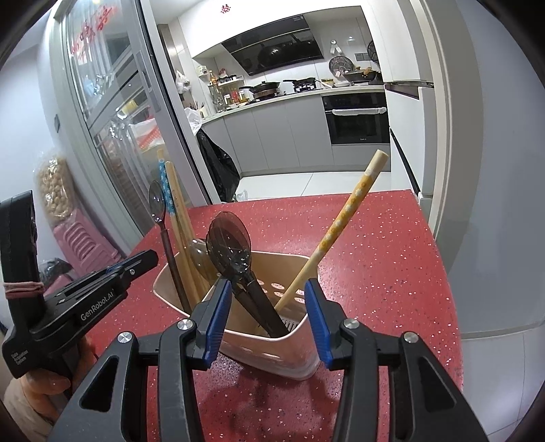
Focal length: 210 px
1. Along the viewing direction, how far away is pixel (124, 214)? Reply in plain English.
About 0.998 meters from the camera.
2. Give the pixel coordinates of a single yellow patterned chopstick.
(343, 224)
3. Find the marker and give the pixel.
There isn't a marker in this view.
